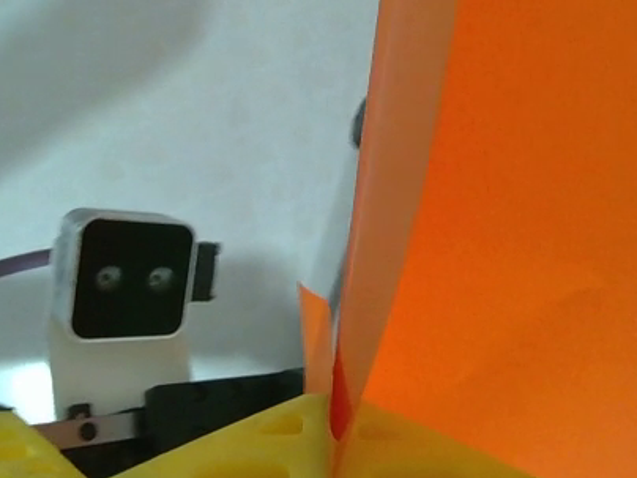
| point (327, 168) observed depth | 71.0 cm |
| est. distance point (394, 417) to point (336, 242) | 64.7 cm |
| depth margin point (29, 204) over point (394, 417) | 54.7 cm |
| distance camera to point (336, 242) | 73.2 cm |
